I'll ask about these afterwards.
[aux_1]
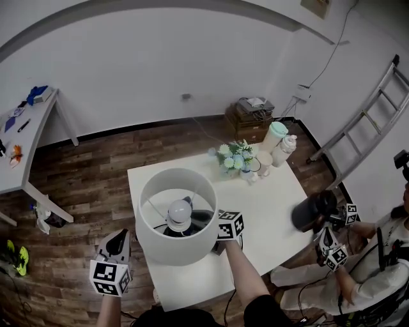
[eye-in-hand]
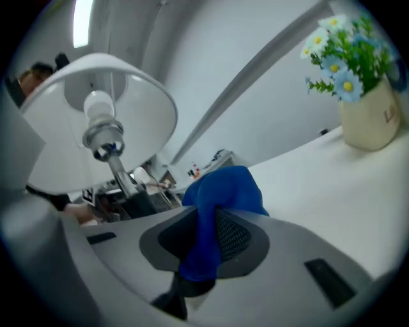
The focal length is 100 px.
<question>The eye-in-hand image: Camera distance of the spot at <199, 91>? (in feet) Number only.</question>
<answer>4.4</answer>
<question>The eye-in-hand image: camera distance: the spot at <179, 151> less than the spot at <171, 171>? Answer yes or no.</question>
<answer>yes</answer>
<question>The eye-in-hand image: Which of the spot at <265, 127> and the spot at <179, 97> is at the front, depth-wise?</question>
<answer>spot at <265, 127></answer>
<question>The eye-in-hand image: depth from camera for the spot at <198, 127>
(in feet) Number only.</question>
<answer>6.0</answer>
